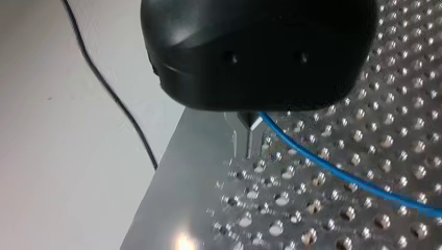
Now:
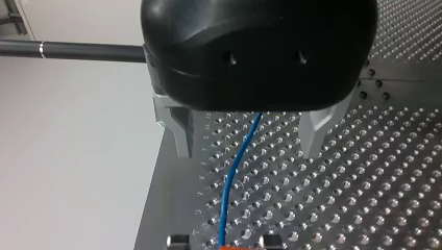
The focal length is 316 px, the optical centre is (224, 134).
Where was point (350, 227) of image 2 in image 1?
[432, 24]
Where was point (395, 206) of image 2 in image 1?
out of view
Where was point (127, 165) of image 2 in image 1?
out of view
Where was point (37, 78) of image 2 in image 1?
out of view
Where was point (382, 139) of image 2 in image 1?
out of view
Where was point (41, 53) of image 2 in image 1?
out of view
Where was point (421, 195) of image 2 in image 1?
out of view
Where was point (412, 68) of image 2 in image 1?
out of view
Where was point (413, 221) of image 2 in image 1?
out of view
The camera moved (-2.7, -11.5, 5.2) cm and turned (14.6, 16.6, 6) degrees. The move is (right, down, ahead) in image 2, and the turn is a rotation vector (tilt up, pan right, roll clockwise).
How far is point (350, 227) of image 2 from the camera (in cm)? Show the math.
Match in image 1: (432, 24)
Lens distortion: small
With the camera's turn undone = (432, 24) rotated by (-14.6, -16.6, -6) degrees = (306, 104)
Disparity in y = 104 - 227 = -123 px
Pixels from centre = 104 - 134 = -30 px
Depth = (focal length * move down - pixels from centre * move ahead) / disparity = (316 * (-11.5) - (-30) * 5.2) / (-123) = (-3634 - (-156)) / (-123) = -3478 / (-123) = 28.3 cm
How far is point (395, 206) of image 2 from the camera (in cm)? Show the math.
Match in image 1: out of view, so can't triangulate
Depth by eye ~ 29.9 cm
